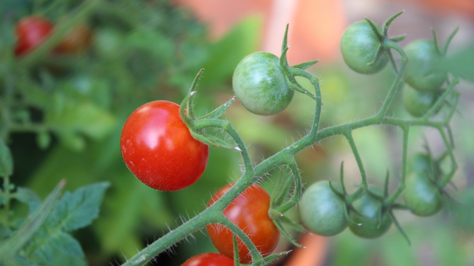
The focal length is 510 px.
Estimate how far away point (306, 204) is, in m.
0.163
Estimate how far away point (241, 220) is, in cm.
15.7
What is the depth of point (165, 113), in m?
0.147
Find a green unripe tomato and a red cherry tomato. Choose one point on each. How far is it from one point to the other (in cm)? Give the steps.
Green unripe tomato: at (261, 84), depth ≈ 14.4 cm
Red cherry tomato: at (161, 147), depth ≈ 14.4 cm
Offset across the image ≈ 3.4 cm
Depth offset = 14.4 - 14.4 = 0.0 cm
Total distance = √(offset across the image² + depth offset²) = √(3.4² + 0.0²) = 3.4 cm
